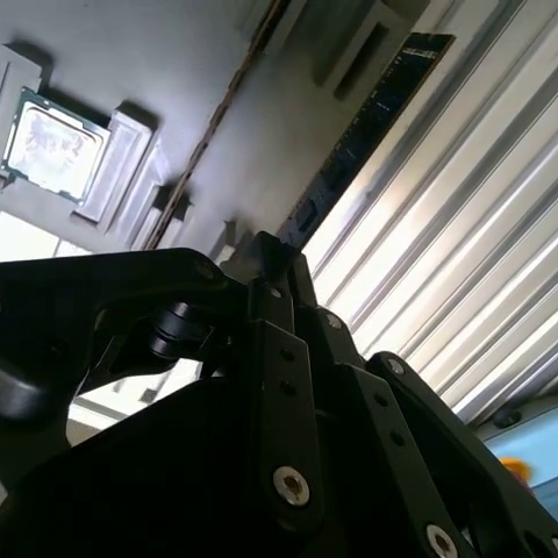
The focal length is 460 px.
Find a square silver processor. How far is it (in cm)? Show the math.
Pixel: (56, 148)
Edges: (11, 129), (98, 163)
Span in the image = sqrt((98 - 11)^2 + (163 - 129)^2) = 93 px
True span: about 3.7 cm
Distance = focal length * true span / span in the image = 460 * 3.7 / 93 = 18.3 cm
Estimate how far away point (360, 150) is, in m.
0.130
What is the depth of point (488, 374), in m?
0.287
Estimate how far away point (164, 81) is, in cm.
19.0
